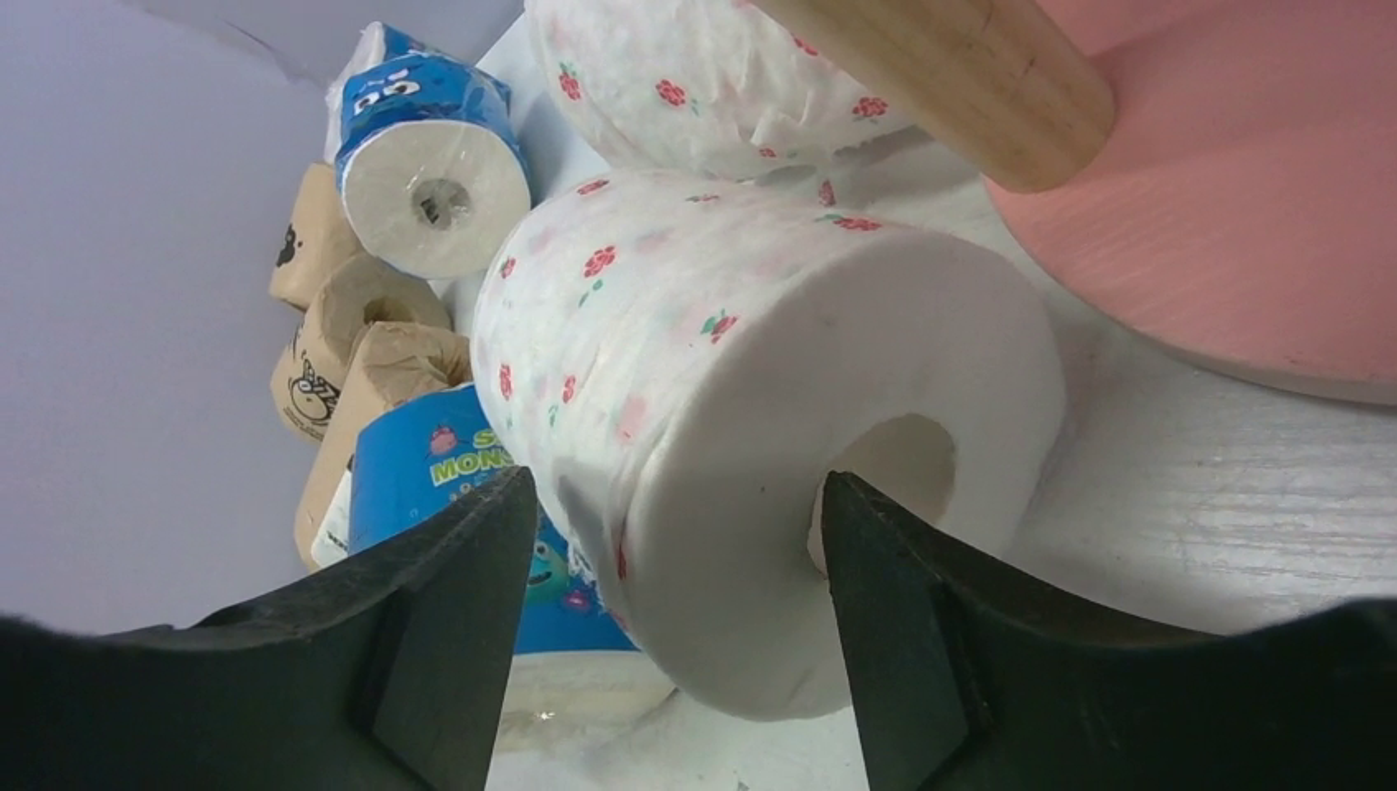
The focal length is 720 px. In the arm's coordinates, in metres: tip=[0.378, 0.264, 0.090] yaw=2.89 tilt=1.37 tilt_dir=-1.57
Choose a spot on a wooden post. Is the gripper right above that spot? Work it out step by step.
Wooden post: at (972, 61)
Going straight down, the gripper lands at: (678, 482)
Offset right in the picture: about 0.072 m
Offset up in the picture: about 0.062 m
Picture right, in the arm's axes = (cos(yaw), sin(yaw)) = (cos(2.89), sin(2.89)) = (-0.969, 0.249)
Picture up, in the arm's axes = (-sin(yaw), cos(yaw)) = (-0.249, -0.969)
Move = offset right * picture right + offset up * picture up = 0.072 * (-0.969, 0.249) + 0.062 * (-0.249, -0.969) = (-0.085, -0.042) m
New position = tip + move = (0.378, 0.264) + (-0.085, -0.042) = (0.293, 0.222) m
Distance to move = sqrt((-0.085)^2 + (-0.042)^2) = 0.095 m
Lined up (within 0.02 m)? 0.095 >= 0.02, so no
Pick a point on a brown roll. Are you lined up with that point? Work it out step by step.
Brown roll: at (409, 358)
Going straight down, the gripper lands at: (678, 482)
Offset right in the picture: about -0.217 m
Offset up in the picture: about 0.105 m
Picture right, in the arm's axes = (cos(yaw), sin(yaw)) = (cos(2.89), sin(2.89)) = (-0.969, 0.249)
Picture up, in the arm's axes = (-sin(yaw), cos(yaw)) = (-0.249, -0.969)
Move = offset right * picture right + offset up * picture up = -0.217 * (-0.969, 0.249) + 0.105 * (-0.249, -0.969) = (0.184, -0.156) m
New position = tip + move = (0.378, 0.264) + (0.184, -0.156) = (0.562, 0.108) m
Distance to move = sqrt(0.184^2 + (-0.156)^2) = 0.241 m
Lined up (within 0.02 m)? 0.241 >= 0.02, so no
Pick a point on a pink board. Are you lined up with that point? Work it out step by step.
Pink board: at (1219, 231)
Going straight down, the gripper lands at: (678, 482)
Offset right in the picture: about 0.091 m
Offset up in the picture: about 0.037 m
Picture right, in the arm's axes = (cos(yaw), sin(yaw)) = (cos(2.89), sin(2.89)) = (-0.969, 0.249)
Picture up, in the arm's axes = (-sin(yaw), cos(yaw)) = (-0.249, -0.969)
Move = offset right * picture right + offset up * picture up = 0.091 * (-0.969, 0.249) + 0.037 * (-0.249, -0.969) = (-0.097, -0.013) m
New position = tip + move = (0.378, 0.264) + (-0.097, -0.013) = (0.281, 0.251) m
Distance to move = sqrt((-0.097)^2 + (-0.013)^2) = 0.098 m
Lined up (within 0.02 m)? 0.098 >= 0.02, so no
